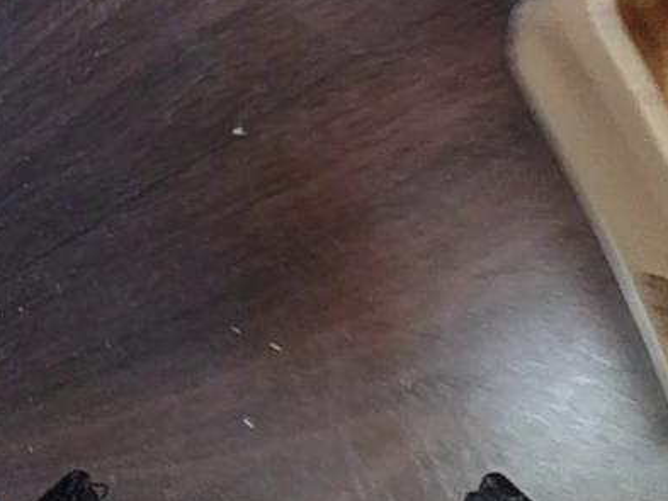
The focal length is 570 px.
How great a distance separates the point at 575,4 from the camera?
0.10 m

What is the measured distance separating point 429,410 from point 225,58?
0.385 feet

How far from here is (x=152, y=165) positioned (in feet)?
0.51

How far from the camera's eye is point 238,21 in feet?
0.49

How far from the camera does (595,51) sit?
0.10 metres

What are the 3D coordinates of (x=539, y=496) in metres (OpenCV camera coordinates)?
(0.068, 0.080, 0.168)

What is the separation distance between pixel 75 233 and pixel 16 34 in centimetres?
6.7

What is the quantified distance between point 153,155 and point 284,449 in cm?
9.6

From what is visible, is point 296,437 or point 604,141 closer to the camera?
point 604,141

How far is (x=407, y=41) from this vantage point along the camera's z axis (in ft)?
0.49

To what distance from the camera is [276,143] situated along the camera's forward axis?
0.15 metres

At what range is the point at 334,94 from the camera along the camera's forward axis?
152 millimetres

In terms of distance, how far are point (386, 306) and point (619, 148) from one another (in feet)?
0.25

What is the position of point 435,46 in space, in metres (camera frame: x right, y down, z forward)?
(0.029, -0.056, 0.149)

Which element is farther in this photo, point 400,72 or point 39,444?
point 39,444

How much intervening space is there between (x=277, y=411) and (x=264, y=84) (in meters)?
0.10

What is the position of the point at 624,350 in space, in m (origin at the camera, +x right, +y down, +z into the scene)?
(0.090, 0.032, 0.160)

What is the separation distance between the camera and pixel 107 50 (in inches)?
5.98

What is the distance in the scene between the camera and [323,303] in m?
0.16

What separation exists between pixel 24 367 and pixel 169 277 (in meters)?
0.06

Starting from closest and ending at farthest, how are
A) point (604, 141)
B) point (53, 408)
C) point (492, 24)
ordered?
point (604, 141), point (492, 24), point (53, 408)

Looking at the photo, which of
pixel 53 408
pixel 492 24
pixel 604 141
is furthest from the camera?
pixel 53 408
